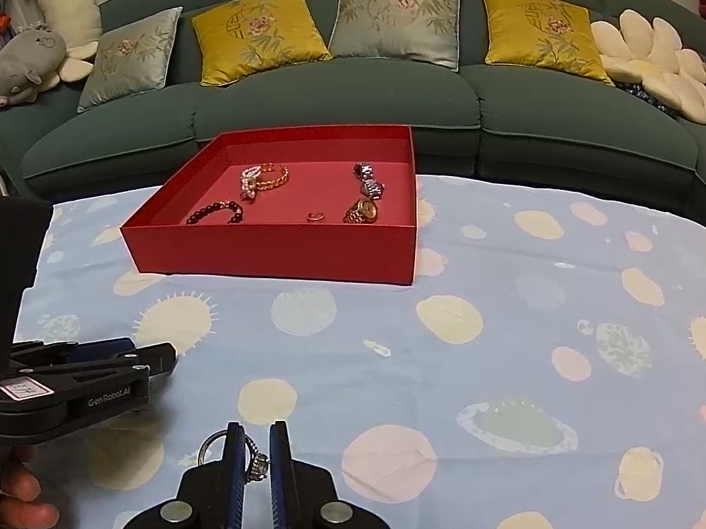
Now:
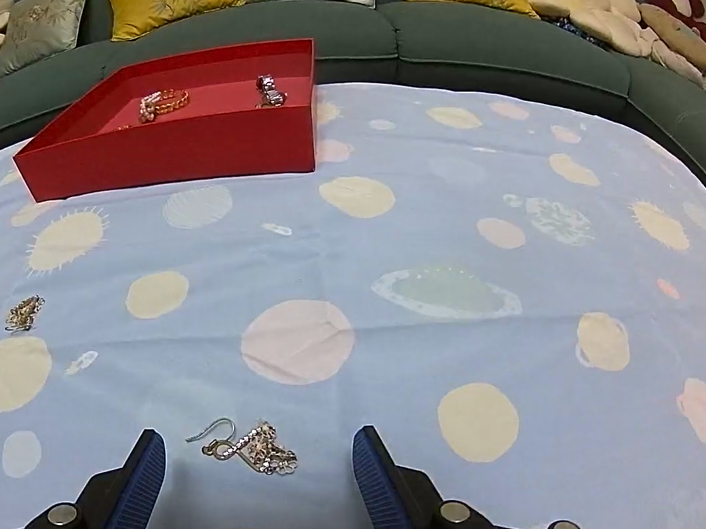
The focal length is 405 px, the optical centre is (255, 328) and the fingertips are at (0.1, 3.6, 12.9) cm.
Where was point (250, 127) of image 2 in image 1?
[356, 240]
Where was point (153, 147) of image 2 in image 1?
[261, 243]
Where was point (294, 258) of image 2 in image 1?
[392, 382]
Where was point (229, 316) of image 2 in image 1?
[332, 433]
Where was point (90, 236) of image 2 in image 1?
[199, 324]
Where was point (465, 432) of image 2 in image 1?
out of view
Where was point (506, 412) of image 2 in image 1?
out of view
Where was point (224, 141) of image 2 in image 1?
[332, 250]
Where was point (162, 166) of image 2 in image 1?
[268, 261]
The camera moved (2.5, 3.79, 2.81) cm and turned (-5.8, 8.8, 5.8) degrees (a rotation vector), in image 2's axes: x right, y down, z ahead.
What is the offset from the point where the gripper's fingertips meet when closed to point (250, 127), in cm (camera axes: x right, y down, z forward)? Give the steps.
Match in image 1: (356, 240)
Lens distortion: too large to triangulate
Depth ~ 23.7 cm
Right of the camera ~ -0.4 cm
Down from the camera ~ -12.9 cm
Offset = (right, down, depth) - fingertips = (-0.4, -12.9, 23.7) - (0.1, 3.6, 12.9) = (-0.5, -16.5, 10.8) cm
Would closing now pinch that exact spot? no
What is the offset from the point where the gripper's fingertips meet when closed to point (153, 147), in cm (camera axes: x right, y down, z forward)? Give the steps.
Match in image 1: (261, 243)
Lens distortion: too large to triangulate
Depth ~ 25.5 cm
Right of the camera ~ -7.1 cm
Down from the camera ~ -12.6 cm
Offset = (right, down, depth) - fingertips = (-7.1, -12.6, 25.5) - (0.1, 3.6, 12.9) = (-7.2, -16.2, 12.6) cm
Would closing now pinch that exact spot? no
